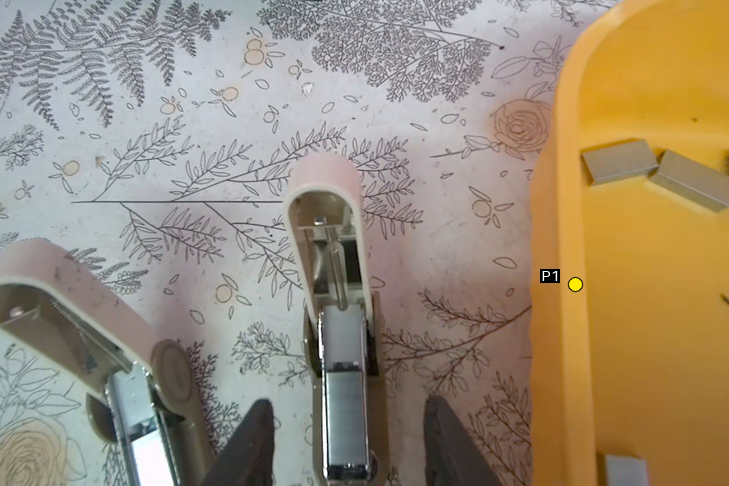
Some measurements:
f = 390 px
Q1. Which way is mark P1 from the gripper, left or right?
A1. Right.

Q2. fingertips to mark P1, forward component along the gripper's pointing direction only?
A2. Approx. 1.2 centimeters.

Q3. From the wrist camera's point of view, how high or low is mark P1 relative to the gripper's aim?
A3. 2.9 centimeters up.

